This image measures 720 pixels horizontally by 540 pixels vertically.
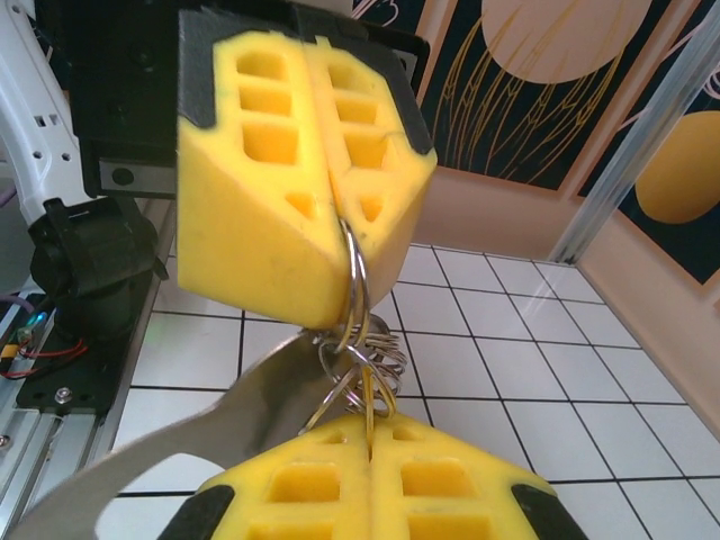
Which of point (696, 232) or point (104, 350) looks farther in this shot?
point (696, 232)

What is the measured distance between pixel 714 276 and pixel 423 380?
47.3 cm

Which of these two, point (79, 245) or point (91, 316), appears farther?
point (91, 316)

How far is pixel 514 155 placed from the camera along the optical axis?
0.754 meters

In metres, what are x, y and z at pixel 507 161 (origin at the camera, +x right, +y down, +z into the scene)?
(0.254, -0.194, 0.758)

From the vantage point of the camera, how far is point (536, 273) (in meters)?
0.775

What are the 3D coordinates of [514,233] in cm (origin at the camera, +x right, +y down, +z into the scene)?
(29.9, -8.0, 85.6)

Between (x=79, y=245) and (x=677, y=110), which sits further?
(x=677, y=110)

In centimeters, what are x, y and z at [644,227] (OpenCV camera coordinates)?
(48.8, -8.0, 75.5)

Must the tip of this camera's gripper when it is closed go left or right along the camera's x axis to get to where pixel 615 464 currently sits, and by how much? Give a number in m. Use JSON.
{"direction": "right", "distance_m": 0.284}

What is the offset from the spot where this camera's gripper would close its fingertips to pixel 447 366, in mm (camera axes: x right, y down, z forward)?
(105, 77, 448)

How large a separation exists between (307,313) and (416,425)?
3.0 centimetres

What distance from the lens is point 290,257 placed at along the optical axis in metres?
0.072

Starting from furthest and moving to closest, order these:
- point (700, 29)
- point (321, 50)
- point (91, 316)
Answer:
point (700, 29) → point (91, 316) → point (321, 50)

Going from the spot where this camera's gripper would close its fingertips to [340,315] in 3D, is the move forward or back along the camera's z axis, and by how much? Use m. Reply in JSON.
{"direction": "back", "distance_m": 0.018}

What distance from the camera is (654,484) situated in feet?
1.584

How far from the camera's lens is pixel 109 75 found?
11.0 centimetres

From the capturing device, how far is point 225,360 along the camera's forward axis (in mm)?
460

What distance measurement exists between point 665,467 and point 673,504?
0.048m

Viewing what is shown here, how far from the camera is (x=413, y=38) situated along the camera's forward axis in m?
0.141

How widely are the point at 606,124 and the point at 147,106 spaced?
31.82 inches

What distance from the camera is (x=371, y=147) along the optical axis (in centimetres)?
9.0

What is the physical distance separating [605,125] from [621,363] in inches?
15.58

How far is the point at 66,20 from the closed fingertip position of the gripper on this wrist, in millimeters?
116

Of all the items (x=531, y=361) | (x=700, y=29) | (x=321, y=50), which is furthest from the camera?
(x=700, y=29)

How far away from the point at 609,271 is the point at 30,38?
87.7 cm

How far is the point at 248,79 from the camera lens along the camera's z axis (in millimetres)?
85
